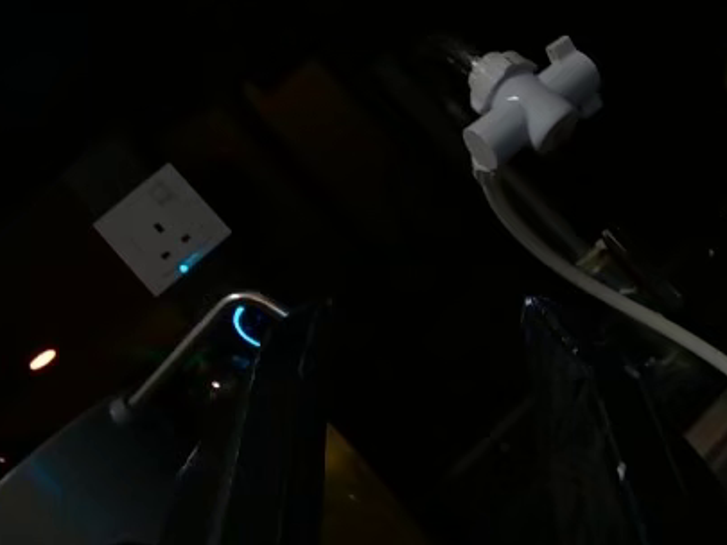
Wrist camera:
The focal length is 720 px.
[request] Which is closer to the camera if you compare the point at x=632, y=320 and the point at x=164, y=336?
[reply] the point at x=632, y=320
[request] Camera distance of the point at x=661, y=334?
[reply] 50.8 centimetres
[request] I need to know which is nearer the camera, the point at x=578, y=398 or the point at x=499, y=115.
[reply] the point at x=578, y=398
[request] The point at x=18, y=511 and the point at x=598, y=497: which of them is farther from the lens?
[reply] the point at x=18, y=511
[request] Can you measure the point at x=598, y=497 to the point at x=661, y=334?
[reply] 47.3 centimetres
